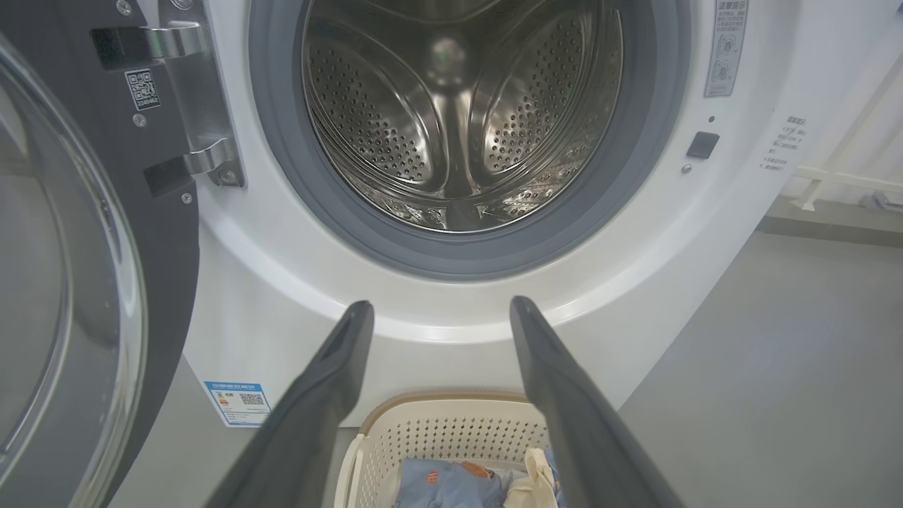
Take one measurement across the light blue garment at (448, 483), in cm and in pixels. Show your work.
Actual size ≈ 12.1 cm
Edges: (401, 483), (500, 483)
Size in pixels = 500 − 401 = 99 px
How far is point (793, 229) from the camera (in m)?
1.231
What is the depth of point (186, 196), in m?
0.227
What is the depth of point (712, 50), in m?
0.250
